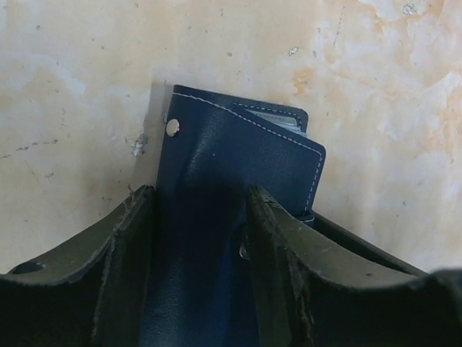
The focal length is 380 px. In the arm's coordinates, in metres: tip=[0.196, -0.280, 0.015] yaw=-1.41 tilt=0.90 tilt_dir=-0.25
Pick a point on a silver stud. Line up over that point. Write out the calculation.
Silver stud: pixel (171, 126)
Going straight down, the gripper lands at: (197, 193)
Error right in the picture ≈ -0.011 m
Error up in the picture ≈ 0.026 m
Picture right, in the arm's axes = (cos(yaw), sin(yaw)) = (cos(-1.41), sin(-1.41)) = (0.160, -0.987)
Picture up, in the arm's axes = (-sin(yaw), cos(yaw)) = (0.987, 0.160)
Move = error right * picture right + error up * picture up = -0.011 * (0.160, -0.987) + 0.026 * (0.987, 0.160) = (0.024, 0.015) m
Target = tip + move = (0.196, -0.280) + (0.024, 0.015) = (0.220, -0.265) m
Distance to move = sqrt(0.024^2 + 0.015^2) = 0.028 m
Lined up before moving (within 0.02 m)? 0.028 >= 0.02, so no
